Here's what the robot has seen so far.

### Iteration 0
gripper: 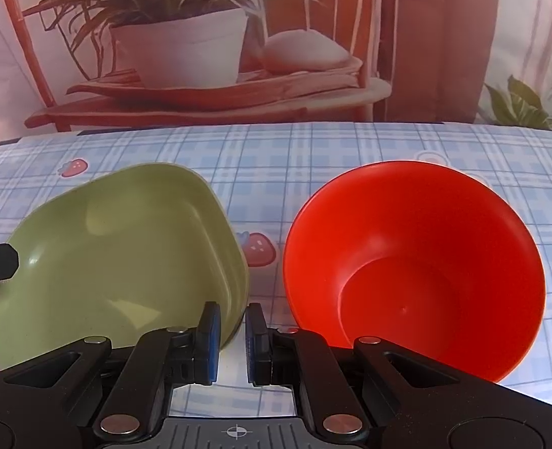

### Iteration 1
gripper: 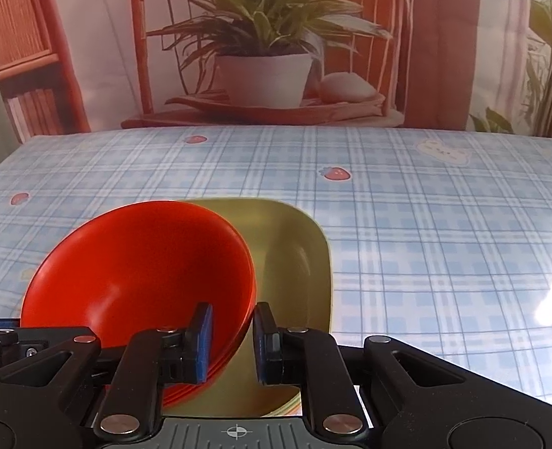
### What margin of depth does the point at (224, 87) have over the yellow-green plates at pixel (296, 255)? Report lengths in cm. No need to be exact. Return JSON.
{"answer_cm": 32}

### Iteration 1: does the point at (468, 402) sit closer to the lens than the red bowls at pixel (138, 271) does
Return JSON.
{"answer": true}

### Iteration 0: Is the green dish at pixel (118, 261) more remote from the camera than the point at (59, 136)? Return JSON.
{"answer": false}

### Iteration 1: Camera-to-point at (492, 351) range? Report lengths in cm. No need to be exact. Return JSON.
{"answer_cm": 21}

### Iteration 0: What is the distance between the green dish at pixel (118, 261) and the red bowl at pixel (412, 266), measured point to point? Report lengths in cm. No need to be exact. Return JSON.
{"answer_cm": 16}

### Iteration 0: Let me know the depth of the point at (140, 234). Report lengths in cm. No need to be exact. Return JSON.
{"answer_cm": 20}

